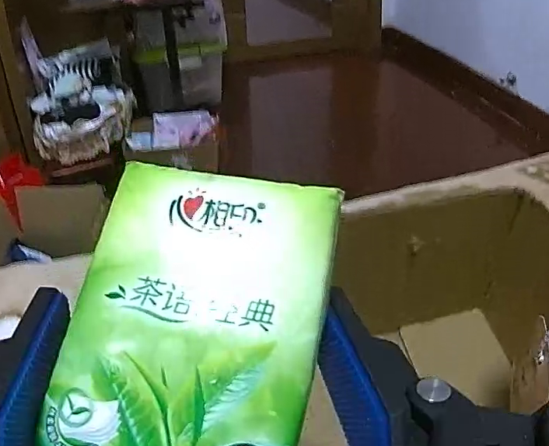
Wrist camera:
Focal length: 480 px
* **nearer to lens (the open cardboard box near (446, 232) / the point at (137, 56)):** The open cardboard box near (446, 232).
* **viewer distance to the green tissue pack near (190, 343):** 8.8 cm.
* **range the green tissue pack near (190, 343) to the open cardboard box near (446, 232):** 21.4 cm.
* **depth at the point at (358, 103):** 167.9 cm.
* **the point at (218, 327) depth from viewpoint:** 9.0 cm.
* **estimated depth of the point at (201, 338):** 8.9 cm.
